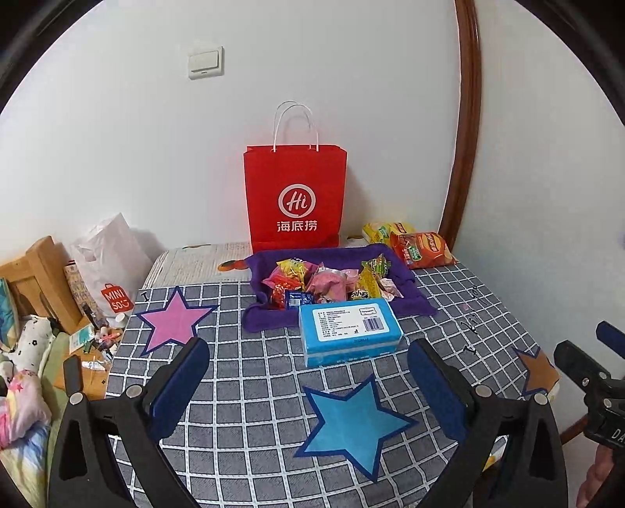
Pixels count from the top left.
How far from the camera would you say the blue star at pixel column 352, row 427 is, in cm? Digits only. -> 27.4
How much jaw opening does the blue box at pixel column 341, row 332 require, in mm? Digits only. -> 98
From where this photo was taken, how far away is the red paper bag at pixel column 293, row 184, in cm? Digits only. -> 50.4
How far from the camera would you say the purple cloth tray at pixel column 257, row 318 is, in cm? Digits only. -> 41.0
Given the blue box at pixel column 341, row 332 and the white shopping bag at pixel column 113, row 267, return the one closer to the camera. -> blue box
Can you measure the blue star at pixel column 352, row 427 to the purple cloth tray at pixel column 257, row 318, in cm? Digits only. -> 24.2
